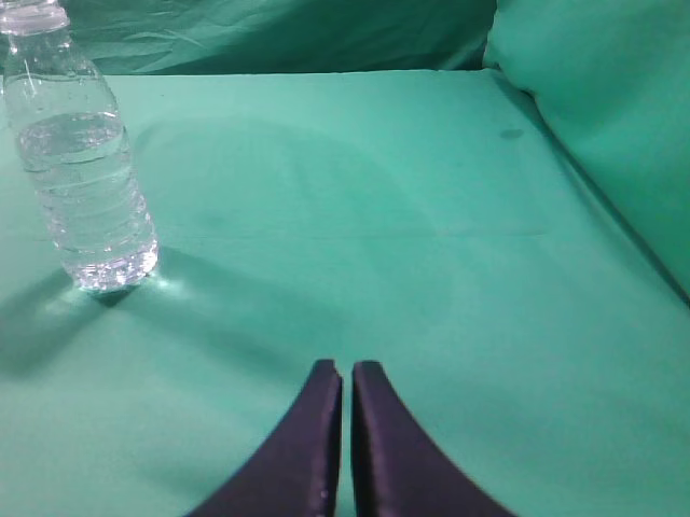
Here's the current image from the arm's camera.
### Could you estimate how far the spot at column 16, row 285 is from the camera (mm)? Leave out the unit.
348

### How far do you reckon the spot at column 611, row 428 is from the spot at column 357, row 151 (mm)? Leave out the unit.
311

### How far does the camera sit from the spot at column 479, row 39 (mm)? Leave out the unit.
662

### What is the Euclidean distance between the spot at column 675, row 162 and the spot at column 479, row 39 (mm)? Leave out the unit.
398

